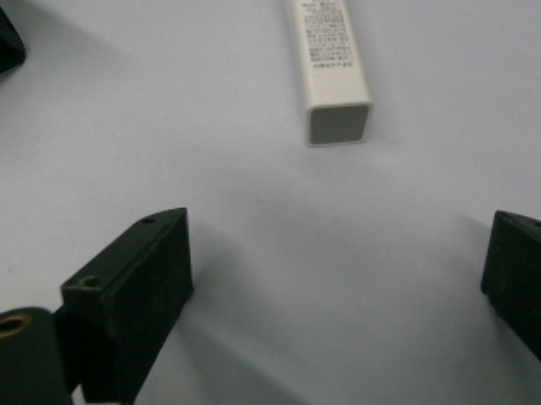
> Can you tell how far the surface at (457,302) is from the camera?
~9.5 cm
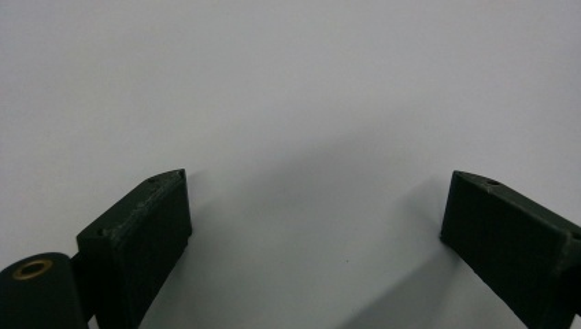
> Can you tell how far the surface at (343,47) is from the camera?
~15.1 cm
